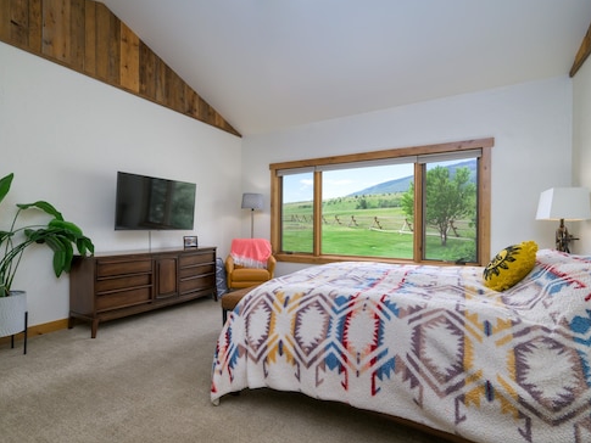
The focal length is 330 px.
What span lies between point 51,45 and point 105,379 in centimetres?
311

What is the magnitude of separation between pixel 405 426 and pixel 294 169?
3941mm

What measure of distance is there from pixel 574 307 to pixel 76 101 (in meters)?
4.13

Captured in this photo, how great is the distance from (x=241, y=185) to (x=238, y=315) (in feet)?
12.7

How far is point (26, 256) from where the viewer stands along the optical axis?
9.14 feet

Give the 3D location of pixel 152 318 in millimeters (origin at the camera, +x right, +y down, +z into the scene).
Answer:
(-1573, 1061, 3423)

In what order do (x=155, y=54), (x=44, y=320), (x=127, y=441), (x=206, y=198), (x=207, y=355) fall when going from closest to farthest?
(x=127, y=441), (x=207, y=355), (x=44, y=320), (x=155, y=54), (x=206, y=198)

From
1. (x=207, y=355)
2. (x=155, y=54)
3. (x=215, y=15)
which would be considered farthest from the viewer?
(x=155, y=54)

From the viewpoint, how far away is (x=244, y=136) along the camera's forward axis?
5.47 meters

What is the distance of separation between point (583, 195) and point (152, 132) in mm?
4348

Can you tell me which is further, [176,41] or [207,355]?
[176,41]

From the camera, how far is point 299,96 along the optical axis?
439cm

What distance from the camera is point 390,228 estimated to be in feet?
14.9

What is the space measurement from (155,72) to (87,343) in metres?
3.28

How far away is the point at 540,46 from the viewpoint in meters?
3.31

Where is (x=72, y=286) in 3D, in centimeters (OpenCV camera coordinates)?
(-224, 65, 307)

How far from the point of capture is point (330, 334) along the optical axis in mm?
1609

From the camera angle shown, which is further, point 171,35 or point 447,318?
point 171,35

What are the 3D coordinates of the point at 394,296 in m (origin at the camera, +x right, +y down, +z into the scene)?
(0.47, 0.36, 1.61)

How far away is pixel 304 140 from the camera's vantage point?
16.3 ft

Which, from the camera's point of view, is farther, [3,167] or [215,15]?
[215,15]

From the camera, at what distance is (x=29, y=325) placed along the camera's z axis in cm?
277

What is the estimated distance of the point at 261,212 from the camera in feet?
17.3
